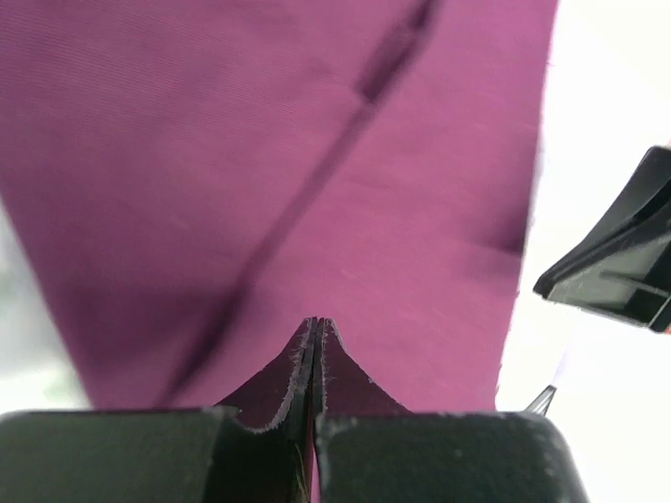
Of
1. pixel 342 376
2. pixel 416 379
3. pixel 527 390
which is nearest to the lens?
pixel 342 376

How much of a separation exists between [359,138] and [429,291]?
0.103 m

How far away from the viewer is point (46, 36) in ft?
0.320

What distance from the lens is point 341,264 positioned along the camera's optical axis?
0.188 metres

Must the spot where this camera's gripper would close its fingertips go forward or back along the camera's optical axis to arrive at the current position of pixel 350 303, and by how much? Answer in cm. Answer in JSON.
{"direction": "forward", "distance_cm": 4.9}

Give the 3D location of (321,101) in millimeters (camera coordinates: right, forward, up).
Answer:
(-8, 160, 60)

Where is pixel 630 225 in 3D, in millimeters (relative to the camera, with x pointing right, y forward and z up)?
(166, 232, 17)

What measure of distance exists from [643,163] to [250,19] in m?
0.244

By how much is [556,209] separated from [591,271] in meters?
0.231

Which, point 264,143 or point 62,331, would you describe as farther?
point 264,143

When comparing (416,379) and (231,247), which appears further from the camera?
(416,379)

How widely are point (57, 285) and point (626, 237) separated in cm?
26.6

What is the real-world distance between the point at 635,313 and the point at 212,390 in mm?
245

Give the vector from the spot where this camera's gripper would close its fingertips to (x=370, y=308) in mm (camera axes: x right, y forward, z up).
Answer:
(23, 60, -3)

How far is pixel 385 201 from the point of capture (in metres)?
0.197

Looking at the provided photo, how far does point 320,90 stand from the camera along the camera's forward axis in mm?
159

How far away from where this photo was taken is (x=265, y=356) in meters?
0.169

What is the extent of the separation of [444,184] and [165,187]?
14.8cm

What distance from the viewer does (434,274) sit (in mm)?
237

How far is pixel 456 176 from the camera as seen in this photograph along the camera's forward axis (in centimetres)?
23.2

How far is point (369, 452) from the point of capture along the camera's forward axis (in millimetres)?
32

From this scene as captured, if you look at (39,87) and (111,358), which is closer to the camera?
(39,87)

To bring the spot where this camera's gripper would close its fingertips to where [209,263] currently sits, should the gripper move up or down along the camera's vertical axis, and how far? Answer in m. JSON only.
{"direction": "up", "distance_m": 0.021}

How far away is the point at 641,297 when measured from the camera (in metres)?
0.243

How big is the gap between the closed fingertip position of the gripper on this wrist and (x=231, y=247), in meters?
0.044

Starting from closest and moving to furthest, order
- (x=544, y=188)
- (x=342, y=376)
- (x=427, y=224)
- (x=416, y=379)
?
1. (x=342, y=376)
2. (x=427, y=224)
3. (x=416, y=379)
4. (x=544, y=188)

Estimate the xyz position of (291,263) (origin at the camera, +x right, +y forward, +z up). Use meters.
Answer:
(-0.021, 0.171, -0.004)
